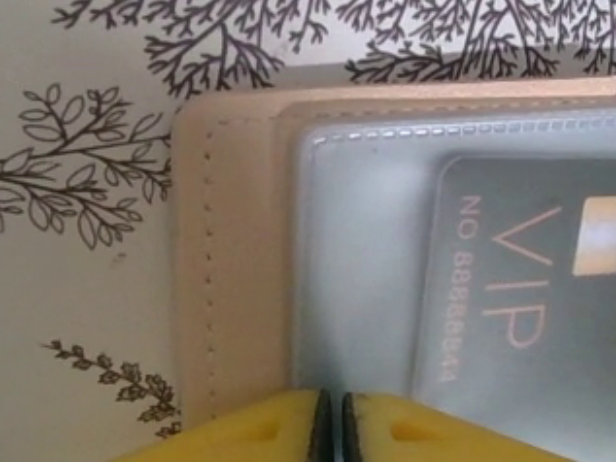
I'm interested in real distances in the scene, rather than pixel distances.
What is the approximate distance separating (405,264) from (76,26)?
0.155 ft

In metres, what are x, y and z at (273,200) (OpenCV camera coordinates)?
(-0.004, -0.004, 0.088)

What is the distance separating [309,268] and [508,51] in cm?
3.8

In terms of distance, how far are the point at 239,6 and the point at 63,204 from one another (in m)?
0.029

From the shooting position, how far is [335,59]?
8.8 cm

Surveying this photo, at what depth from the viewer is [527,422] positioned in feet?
0.355

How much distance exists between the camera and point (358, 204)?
0.090 meters

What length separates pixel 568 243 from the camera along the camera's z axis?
0.100 metres

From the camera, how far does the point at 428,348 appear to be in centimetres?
9.9

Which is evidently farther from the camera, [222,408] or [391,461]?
[222,408]

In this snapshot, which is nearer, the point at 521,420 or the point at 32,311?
the point at 32,311

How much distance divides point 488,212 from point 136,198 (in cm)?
4.3

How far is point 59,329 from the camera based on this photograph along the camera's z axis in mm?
86

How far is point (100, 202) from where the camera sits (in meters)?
0.083

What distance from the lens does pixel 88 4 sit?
0.250 ft

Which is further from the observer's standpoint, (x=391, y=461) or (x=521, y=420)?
(x=521, y=420)

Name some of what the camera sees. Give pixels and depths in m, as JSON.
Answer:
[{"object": "card holder", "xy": [228, 263], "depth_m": 0.089}, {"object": "black VIP card", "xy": [548, 303], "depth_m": 0.102}]

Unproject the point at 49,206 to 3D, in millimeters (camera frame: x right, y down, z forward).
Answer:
(-27, -3, 81)
